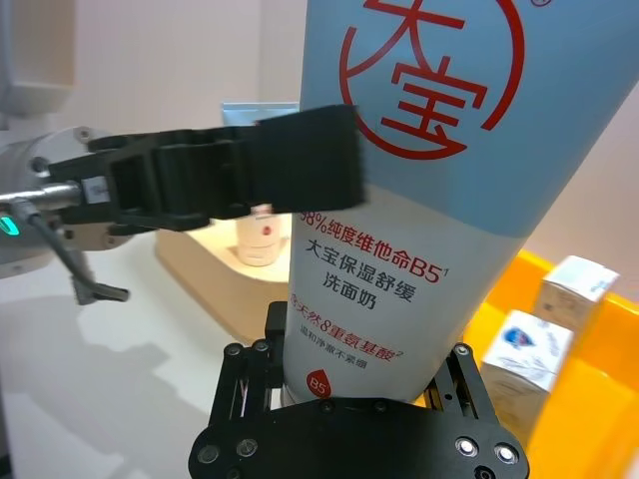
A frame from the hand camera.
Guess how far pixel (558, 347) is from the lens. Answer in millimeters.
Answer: 220 mm
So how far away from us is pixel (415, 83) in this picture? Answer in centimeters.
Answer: 7.8 cm
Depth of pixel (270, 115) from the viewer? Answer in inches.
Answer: 15.1 in
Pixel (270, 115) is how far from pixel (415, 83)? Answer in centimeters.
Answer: 32.7 cm
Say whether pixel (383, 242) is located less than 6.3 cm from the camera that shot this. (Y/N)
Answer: N
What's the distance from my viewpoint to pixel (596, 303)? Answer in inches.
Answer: 10.9 in
